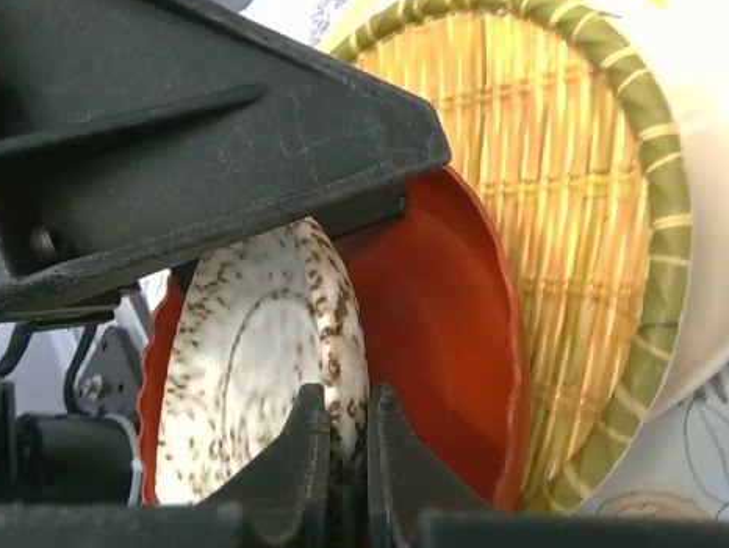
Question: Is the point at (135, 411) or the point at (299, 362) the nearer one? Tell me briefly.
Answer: The point at (299, 362) is the nearer one.

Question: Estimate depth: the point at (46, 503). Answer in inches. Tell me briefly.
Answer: It's 10 inches away.

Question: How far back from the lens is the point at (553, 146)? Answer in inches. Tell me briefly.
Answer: The point at (553, 146) sits about 7 inches away.

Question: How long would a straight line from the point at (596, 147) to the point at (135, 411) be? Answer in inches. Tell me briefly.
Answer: Around 11 inches.

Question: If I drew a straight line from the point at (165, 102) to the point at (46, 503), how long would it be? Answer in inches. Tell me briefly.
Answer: It comes to 9 inches.

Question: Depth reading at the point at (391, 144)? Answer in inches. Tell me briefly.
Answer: 4 inches from the camera.

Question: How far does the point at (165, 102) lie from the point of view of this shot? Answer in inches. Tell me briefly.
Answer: Close to 4 inches.

